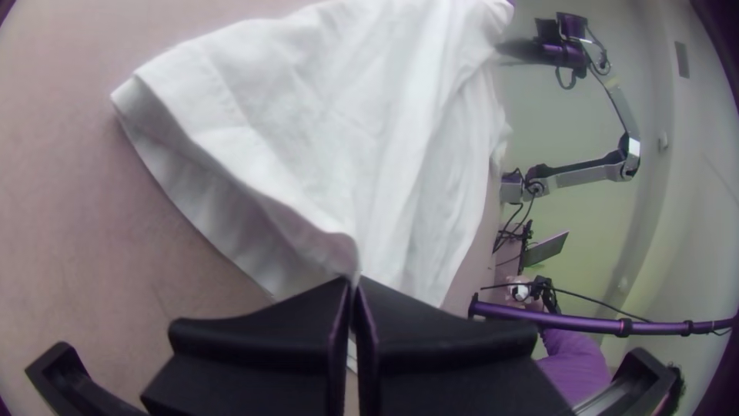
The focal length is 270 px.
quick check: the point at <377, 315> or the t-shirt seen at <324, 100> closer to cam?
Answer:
the point at <377, 315>
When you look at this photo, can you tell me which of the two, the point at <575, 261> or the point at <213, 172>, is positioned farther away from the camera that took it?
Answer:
the point at <575, 261>
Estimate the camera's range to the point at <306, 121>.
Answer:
about 0.122 meters
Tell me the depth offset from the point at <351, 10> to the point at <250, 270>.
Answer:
about -0.031 meters
